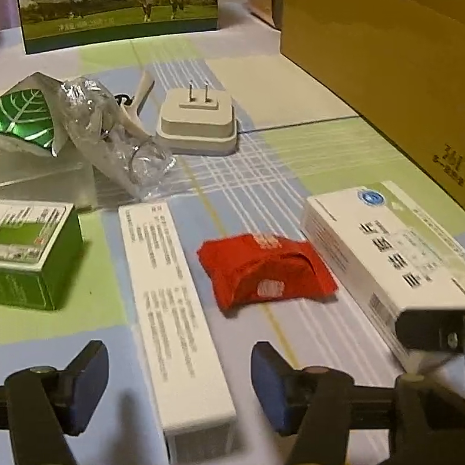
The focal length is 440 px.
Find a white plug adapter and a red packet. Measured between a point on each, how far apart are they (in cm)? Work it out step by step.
White plug adapter: pixel (199, 123), depth: about 32.3 cm
Red packet: pixel (264, 270), depth: about 21.6 cm
Offset in the image plane: about 10.8 cm
Depth offset = 32.3 - 21.6 = 10.7 cm
Straight-line distance = sqrt(offset in the image plane^2 + depth offset^2) = sqrt(10.8^2 + 10.7^2) = 15.2 cm
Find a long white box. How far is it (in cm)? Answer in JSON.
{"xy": [173, 317], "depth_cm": 17.2}
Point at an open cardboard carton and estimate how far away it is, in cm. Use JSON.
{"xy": [443, 94], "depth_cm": 27.3}
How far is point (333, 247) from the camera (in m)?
0.234
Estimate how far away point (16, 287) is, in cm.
21.3
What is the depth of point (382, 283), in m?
0.201
